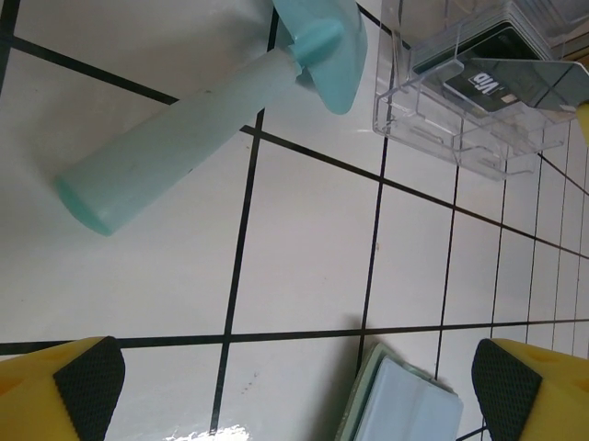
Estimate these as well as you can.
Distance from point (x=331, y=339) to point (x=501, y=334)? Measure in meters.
Roughly 0.252 meters in a straight line.

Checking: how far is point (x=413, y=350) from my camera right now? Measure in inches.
It's roughly 10.6 inches from the lens.

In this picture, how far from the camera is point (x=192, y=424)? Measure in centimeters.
About 16.1 centimeters.

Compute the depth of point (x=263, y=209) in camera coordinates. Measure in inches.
I'd estimate 7.2 inches.

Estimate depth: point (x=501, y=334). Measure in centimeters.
It's roughly 37.2 centimeters from the lens.

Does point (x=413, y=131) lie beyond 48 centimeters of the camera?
no

